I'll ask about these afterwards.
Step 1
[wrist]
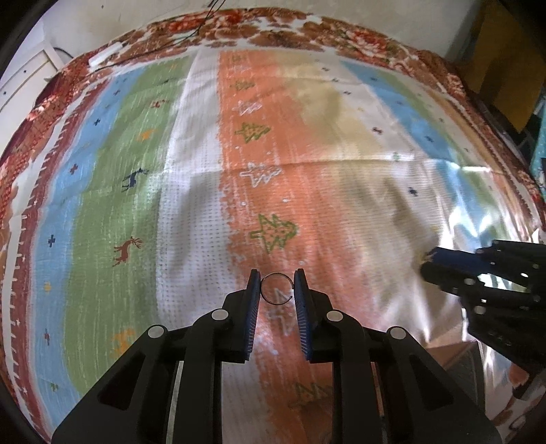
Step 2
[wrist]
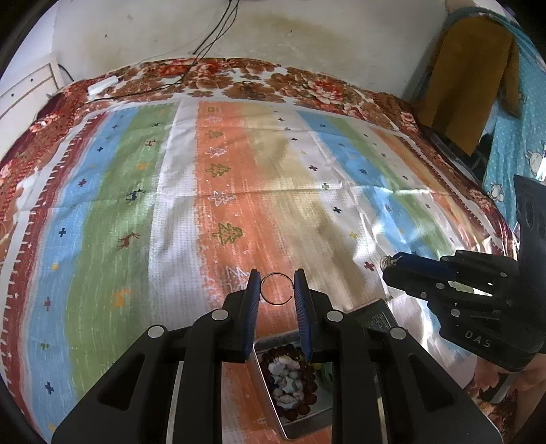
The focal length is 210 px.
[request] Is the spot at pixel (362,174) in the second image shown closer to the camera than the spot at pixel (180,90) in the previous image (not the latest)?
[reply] nope
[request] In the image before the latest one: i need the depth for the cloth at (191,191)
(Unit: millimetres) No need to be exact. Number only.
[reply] 191
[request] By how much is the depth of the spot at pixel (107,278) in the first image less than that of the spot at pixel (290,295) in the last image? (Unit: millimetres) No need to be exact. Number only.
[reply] 100
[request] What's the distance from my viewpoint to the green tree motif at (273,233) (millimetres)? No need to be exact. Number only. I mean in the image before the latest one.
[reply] 184
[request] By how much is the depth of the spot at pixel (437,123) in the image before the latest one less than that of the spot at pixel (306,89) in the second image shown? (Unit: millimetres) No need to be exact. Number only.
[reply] 406
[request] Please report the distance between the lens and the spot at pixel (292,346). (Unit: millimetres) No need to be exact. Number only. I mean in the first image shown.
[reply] 142
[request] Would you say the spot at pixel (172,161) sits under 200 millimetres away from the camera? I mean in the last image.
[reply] nope
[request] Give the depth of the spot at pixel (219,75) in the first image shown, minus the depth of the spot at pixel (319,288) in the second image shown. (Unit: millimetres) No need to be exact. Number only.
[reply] 49
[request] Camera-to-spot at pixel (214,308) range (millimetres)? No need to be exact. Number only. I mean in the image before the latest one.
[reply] 146
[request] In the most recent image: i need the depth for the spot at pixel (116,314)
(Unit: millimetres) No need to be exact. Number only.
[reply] 163
